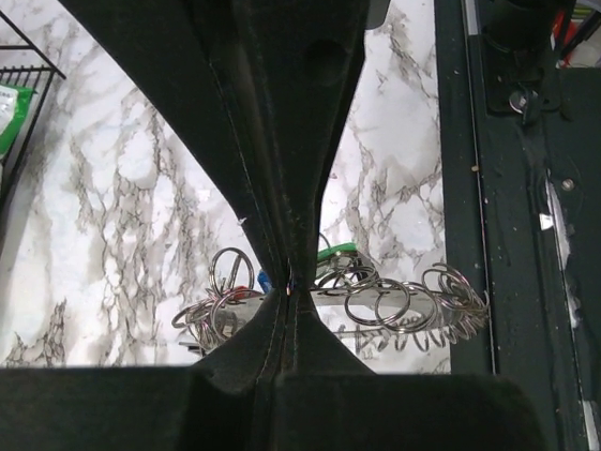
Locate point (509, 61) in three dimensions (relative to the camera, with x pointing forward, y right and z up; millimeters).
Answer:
(442, 221, 173)

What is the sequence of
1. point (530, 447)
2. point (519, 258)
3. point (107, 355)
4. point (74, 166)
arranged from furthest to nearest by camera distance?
point (74, 166) > point (107, 355) > point (519, 258) > point (530, 447)

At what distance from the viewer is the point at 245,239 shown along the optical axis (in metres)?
0.41

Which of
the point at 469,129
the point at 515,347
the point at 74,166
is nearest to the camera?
the point at 515,347

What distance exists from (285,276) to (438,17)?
476mm

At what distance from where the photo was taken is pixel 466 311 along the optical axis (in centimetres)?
17.1

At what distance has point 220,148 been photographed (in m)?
0.09

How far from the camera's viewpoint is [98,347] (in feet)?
1.32

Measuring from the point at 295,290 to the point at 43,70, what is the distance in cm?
57.0

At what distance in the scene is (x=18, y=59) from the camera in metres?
0.57

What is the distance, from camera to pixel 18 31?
485mm

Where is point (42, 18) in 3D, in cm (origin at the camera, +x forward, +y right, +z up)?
(60.0, -36.1, 28.9)

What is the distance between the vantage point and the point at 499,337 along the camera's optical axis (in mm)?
349

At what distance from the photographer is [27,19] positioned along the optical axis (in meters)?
0.60

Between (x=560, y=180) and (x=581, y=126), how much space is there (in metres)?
0.07

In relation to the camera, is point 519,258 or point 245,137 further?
point 519,258

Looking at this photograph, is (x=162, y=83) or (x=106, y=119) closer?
(x=162, y=83)

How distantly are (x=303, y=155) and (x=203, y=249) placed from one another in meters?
0.35

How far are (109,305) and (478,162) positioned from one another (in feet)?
1.30

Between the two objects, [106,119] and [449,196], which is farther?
[106,119]

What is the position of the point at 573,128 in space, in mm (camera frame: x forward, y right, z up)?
(408, 270, 96)

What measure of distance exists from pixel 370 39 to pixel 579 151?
25.6 centimetres

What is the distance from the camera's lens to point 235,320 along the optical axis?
0.577 ft
